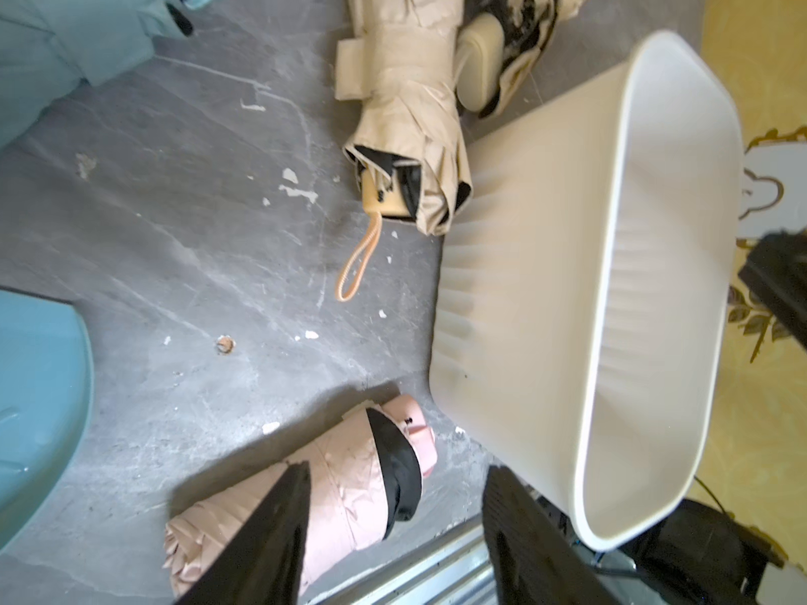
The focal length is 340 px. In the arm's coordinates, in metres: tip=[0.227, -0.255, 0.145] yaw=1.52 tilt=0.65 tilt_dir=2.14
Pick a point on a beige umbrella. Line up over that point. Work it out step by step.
Beige umbrella: at (404, 120)
Where the gripper would land: (276, 358)
Error right in the image ≈ 0.061 m
Error up in the image ≈ 0.128 m
Image right, in the arm's axes = (cos(yaw), sin(yaw)) = (cos(1.52), sin(1.52)) = (0.051, 0.999)
Image up, in the arm's axes = (-sin(yaw), cos(yaw)) = (-0.999, 0.051)
Move = error right * image right + error up * image up = 0.061 * (0.051, 0.999) + 0.128 * (-0.999, 0.051) = (-0.125, 0.067) m
Target = tip + move = (0.227, -0.255) + (-0.125, 0.067) = (0.102, -0.188) m
Length of the move = sqrt((-0.125)^2 + 0.067^2) = 0.142 m
Lined up already (within 0.02 m)? 0.142 >= 0.02, so no
